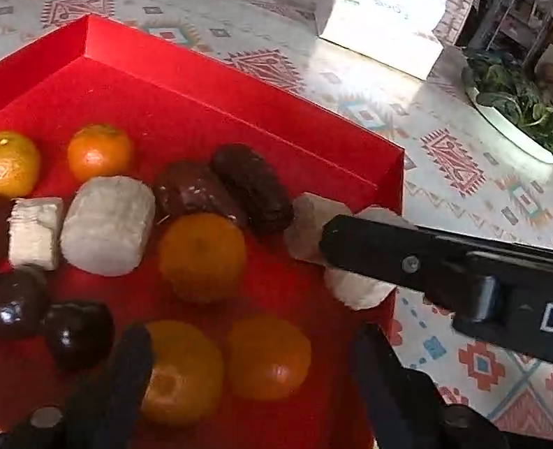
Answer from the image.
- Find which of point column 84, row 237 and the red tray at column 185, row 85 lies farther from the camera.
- the red tray at column 185, row 85
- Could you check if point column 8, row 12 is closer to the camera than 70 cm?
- yes
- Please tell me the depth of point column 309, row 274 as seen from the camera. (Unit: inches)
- 8.2 in
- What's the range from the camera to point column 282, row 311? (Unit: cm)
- 18.8 cm
